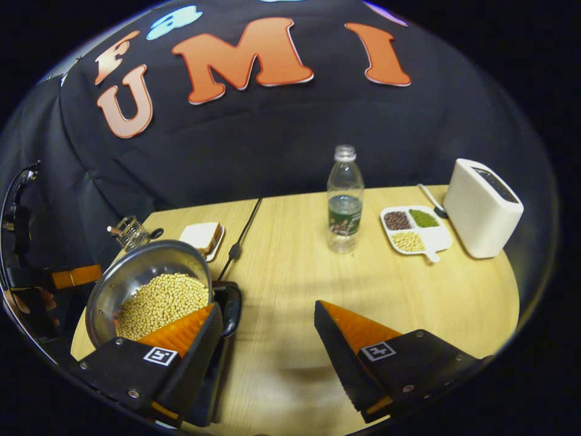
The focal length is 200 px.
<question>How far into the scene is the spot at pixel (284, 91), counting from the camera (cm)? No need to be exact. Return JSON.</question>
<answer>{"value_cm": 39}</answer>
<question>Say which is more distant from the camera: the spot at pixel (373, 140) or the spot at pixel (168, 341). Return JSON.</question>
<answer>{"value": "spot at pixel (373, 140)"}</answer>
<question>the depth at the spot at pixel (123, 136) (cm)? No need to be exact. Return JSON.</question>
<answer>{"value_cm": 43}</answer>
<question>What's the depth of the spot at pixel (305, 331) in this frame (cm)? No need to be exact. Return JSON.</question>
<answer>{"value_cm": 23}</answer>
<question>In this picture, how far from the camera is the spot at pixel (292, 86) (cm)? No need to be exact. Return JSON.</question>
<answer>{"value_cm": 38}</answer>
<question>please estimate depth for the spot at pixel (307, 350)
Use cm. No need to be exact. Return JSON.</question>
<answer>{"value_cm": 20}</answer>
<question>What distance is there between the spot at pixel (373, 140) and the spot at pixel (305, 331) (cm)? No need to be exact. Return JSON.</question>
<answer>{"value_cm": 53}</answer>
